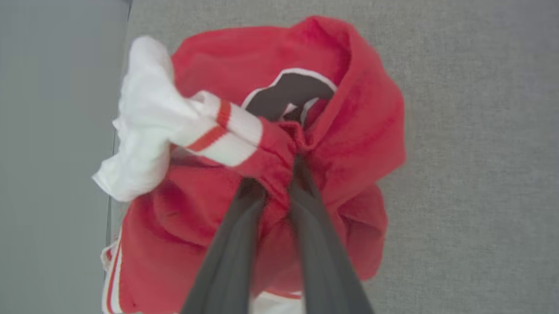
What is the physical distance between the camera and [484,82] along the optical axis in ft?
0.536

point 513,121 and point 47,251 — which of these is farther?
point 47,251

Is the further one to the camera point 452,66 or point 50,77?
point 50,77

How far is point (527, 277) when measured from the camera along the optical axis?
0.521 feet

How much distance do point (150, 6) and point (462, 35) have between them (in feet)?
0.927

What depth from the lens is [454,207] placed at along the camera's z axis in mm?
167

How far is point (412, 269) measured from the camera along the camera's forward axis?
0.173 m

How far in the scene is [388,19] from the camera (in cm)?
17.8

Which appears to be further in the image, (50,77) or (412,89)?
(50,77)

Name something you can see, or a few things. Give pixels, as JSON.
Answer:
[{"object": "garment", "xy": [358, 122]}]

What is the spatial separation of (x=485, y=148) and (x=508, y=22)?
0.101 meters

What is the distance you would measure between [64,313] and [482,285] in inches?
21.76

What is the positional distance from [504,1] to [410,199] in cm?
17.3

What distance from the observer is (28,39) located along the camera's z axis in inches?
13.76

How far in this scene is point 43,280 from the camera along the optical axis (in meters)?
0.370

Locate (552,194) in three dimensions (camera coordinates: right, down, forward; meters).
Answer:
(0.196, 0.028, 0.155)

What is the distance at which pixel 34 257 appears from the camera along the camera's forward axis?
1.210ft

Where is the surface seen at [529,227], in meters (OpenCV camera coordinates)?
(0.179, 0.051, 0.158)
